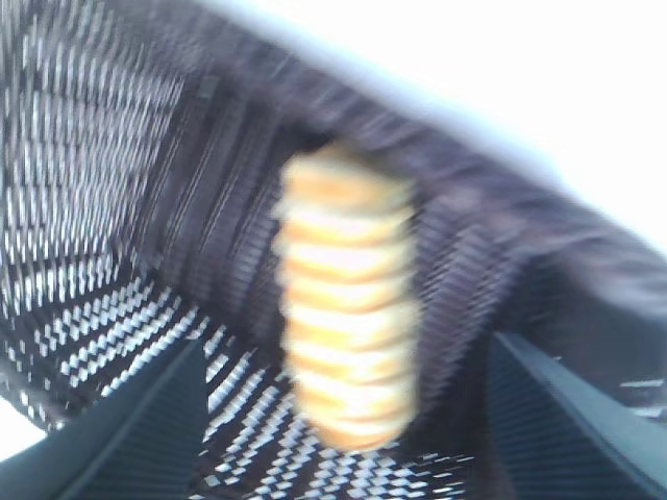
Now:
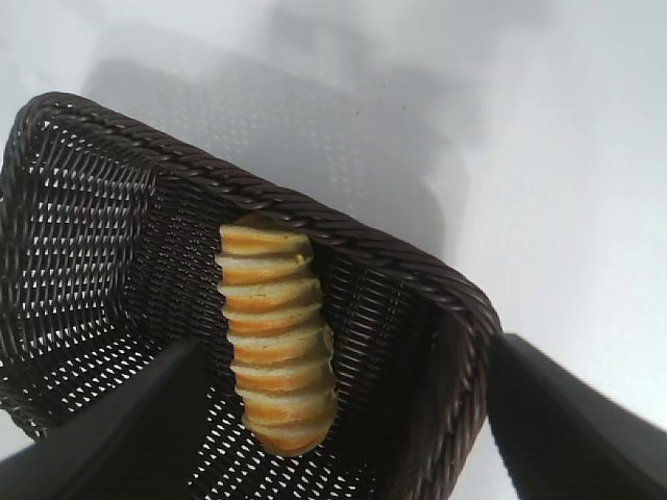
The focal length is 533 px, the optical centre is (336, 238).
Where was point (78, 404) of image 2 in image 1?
[80, 377]
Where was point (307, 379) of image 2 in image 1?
[385, 369]
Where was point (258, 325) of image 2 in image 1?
[330, 299]
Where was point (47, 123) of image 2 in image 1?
out of view
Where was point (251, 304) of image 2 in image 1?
[323, 272]
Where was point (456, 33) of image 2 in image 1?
out of view
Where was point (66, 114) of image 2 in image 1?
out of view
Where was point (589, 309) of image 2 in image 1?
out of view
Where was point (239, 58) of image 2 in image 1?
out of view
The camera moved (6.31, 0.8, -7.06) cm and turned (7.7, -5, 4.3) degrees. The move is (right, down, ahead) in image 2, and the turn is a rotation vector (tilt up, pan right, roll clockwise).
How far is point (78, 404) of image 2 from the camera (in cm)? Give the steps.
In image 1: (80, 377)
Lens distortion: small
With the camera's turn undone = (80, 377) rotated by (-7.7, 5, -4.3) degrees = (138, 468)
Parallax in y = 468 - 404 = 64 px
Pixels from centre = 468 - 238 = 230 px
Depth = (focal length * move down - pixels from centre * move ahead) / parallax = (533 * 0.8 - 230 * (-7.06)) / 64 = (426.4 - (-1623.8)) / 64 = 2050.2 / 64 = 32.0 cm
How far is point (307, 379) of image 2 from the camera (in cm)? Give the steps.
In image 1: (385, 369)
Lens distortion: small
With the camera's turn undone = (385, 369) rotated by (-7.7, 5, -4.3) degrees = (449, 444)
Parallax in x = 449 - 307 = 142 px
Pixels from centre = 449 - 336 = 113 px
Depth = (focal length * move right - pixels from centre * move ahead) / parallax = (533 * 6.31 - 113 * (-7.06)) / 142 = (3363.23 - (-797.78)) / 142 = 4161.01 / 142 = 29.3 cm
